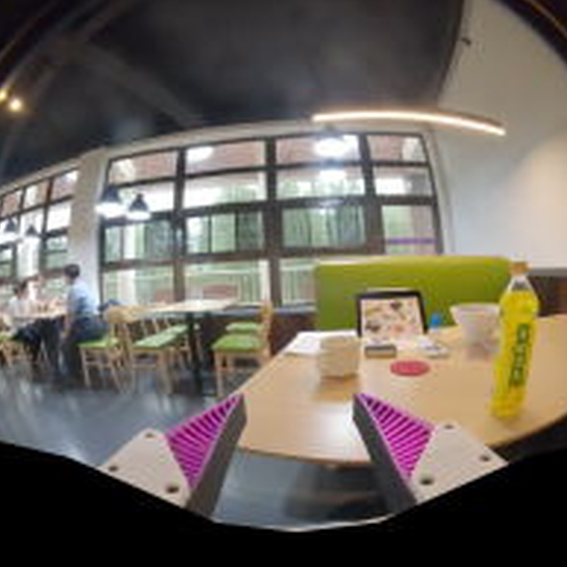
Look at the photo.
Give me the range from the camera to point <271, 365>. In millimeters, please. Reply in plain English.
From the lens, point <271, 365> is about 585 millimeters away.
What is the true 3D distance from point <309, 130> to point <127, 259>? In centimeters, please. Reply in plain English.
distance from point <309, 130> to point <127, 259> is roughly 322.5 centimeters
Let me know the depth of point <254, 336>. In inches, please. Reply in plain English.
Relative to the camera, point <254, 336> sits at a depth of 91.5 inches.
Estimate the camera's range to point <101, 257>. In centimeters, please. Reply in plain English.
The camera sees point <101, 257> at a depth of 324.6 centimeters.
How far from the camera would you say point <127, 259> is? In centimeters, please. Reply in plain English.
Point <127, 259> sits 335.5 centimeters from the camera.
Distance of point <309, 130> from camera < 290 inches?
yes
